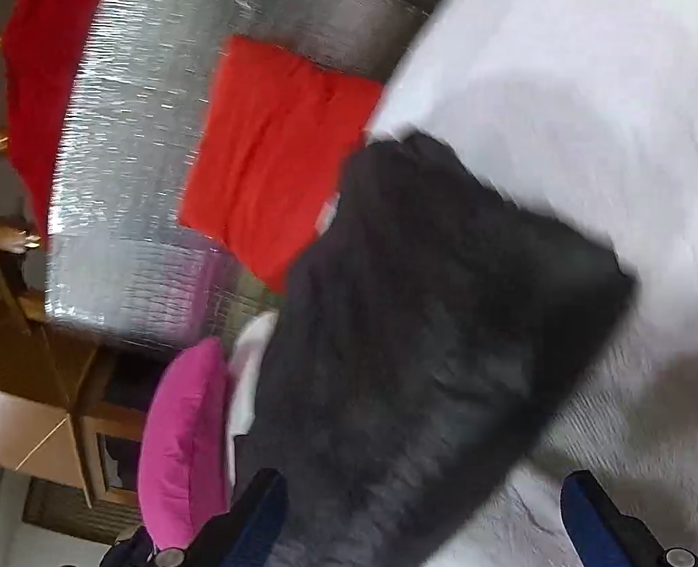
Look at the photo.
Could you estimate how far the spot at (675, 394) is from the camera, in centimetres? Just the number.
8.7
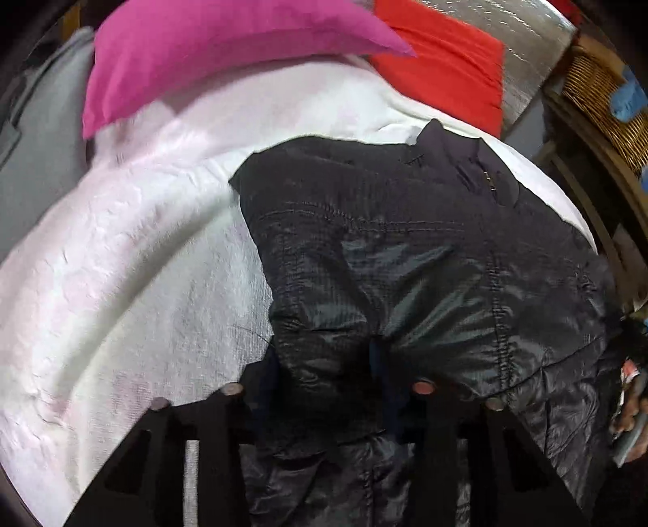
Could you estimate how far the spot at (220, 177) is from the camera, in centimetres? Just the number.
19.5
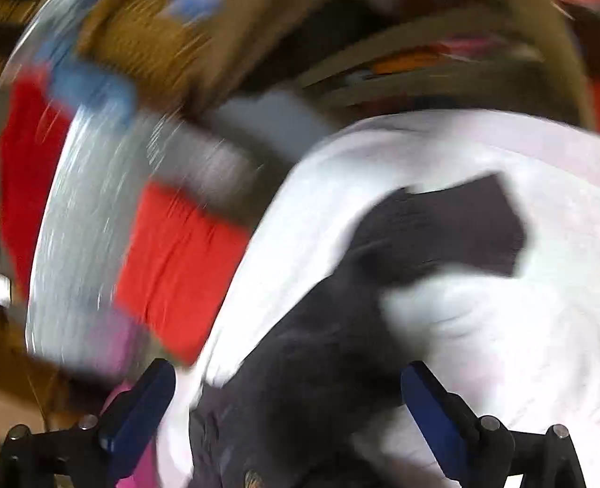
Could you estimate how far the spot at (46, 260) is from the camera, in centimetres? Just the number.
64.3
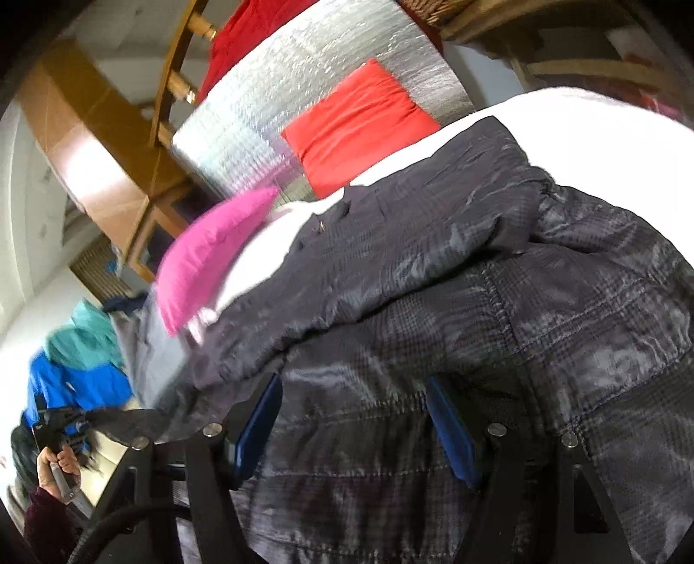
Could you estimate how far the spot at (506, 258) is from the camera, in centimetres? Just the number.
12.2
